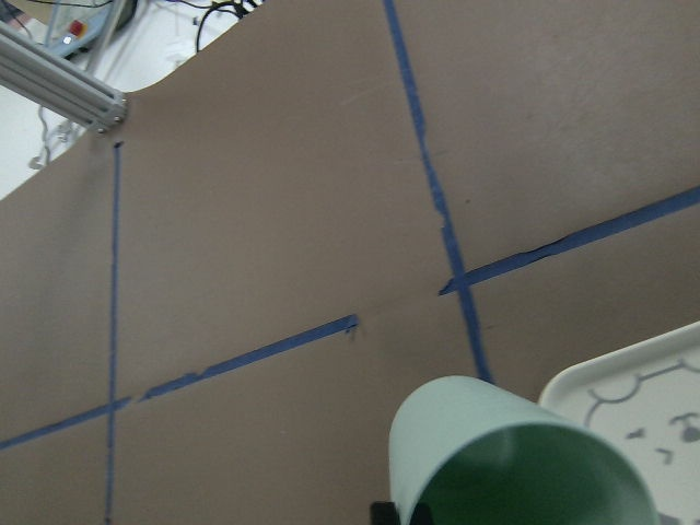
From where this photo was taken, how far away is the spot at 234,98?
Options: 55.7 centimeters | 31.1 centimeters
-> 55.7 centimeters
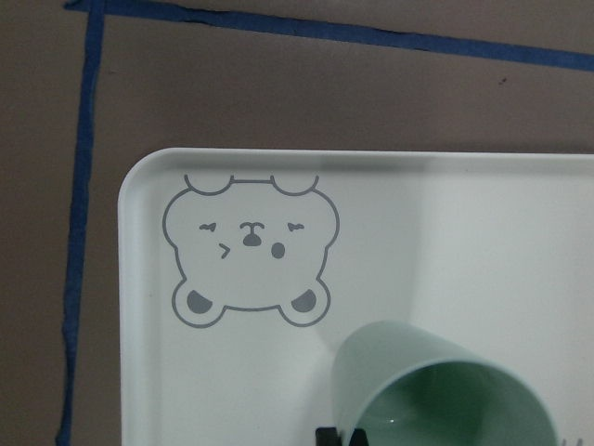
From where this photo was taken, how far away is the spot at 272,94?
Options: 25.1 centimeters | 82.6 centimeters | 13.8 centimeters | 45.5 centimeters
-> 25.1 centimeters
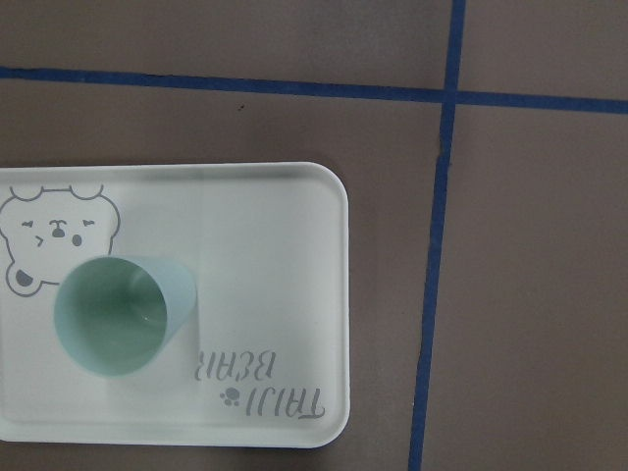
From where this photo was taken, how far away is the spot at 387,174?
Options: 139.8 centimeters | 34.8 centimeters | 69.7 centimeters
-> 34.8 centimeters
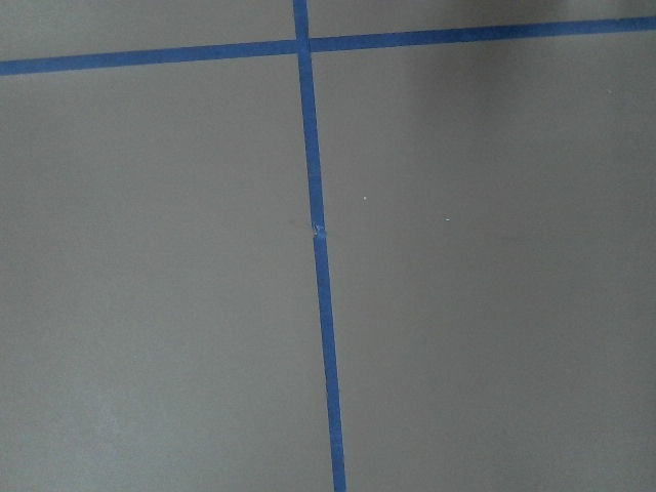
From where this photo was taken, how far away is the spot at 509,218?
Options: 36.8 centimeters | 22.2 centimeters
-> 36.8 centimeters
